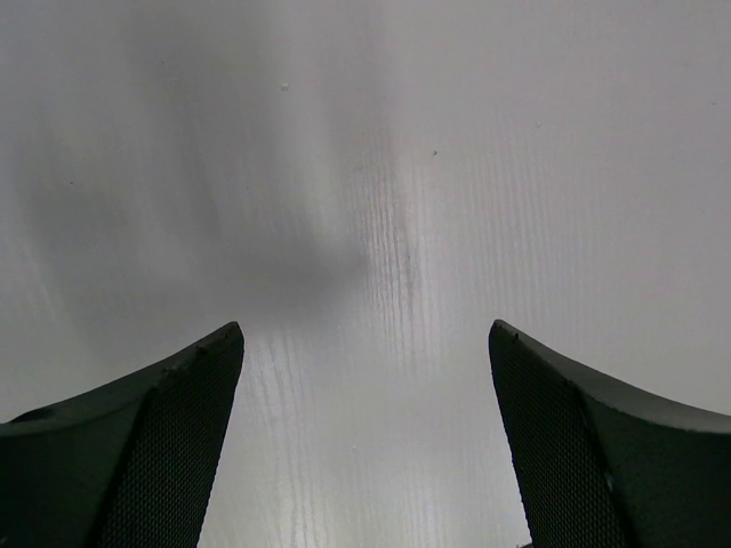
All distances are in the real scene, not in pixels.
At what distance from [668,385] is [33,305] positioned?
1.094 ft

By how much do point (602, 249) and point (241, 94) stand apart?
0.193 meters

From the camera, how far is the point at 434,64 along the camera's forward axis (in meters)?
0.187

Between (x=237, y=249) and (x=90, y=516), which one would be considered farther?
(x=237, y=249)

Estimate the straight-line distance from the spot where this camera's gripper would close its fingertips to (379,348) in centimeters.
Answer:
6.0

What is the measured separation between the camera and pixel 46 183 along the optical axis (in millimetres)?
155

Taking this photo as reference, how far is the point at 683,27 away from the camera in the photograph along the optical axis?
0.221 meters

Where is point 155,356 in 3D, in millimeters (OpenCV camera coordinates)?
(-82, 32, 177)

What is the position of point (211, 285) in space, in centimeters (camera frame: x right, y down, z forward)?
(-6.0, 0.4, 17.8)

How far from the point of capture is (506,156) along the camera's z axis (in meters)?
0.206

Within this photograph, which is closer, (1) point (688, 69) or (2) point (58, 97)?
(2) point (58, 97)

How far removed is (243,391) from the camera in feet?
0.627

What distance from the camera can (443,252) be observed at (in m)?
0.206

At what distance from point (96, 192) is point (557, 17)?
20.8 cm

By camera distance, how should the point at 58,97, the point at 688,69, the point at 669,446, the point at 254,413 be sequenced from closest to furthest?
the point at 669,446 → the point at 58,97 → the point at 254,413 → the point at 688,69

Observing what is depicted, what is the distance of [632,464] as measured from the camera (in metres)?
0.068

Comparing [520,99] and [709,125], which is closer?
[520,99]

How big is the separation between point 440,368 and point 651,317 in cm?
13.7

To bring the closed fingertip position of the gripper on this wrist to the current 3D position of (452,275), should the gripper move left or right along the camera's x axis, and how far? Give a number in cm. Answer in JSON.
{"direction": "right", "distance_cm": 4.4}

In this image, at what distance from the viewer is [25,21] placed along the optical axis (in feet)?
0.474

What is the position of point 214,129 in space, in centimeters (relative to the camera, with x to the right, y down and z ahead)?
(-5.6, -5.5, 16.7)

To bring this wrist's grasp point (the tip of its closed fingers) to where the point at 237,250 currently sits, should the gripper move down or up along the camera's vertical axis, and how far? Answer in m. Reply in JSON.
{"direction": "up", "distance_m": 0.028}

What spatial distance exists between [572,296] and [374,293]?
112 mm

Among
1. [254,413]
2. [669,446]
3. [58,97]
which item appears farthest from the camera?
[254,413]

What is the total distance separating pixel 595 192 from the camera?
225 millimetres

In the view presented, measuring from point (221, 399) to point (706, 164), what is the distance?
27.8 cm

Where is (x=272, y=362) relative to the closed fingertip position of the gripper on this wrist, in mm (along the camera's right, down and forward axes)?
(-37, 19, 43)
